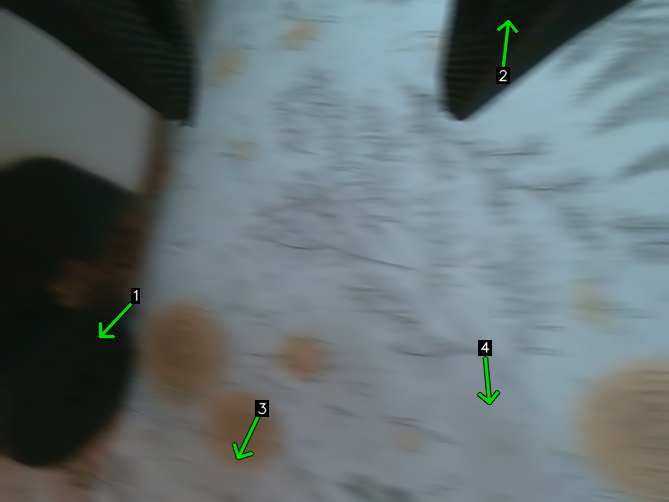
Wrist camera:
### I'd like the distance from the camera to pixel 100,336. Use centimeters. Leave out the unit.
17.6

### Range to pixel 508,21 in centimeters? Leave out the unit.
6.5

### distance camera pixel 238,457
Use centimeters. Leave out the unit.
17.4

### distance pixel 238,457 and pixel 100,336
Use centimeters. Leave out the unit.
7.3

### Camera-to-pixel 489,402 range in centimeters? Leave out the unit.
15.5

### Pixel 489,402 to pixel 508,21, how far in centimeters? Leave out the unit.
12.7

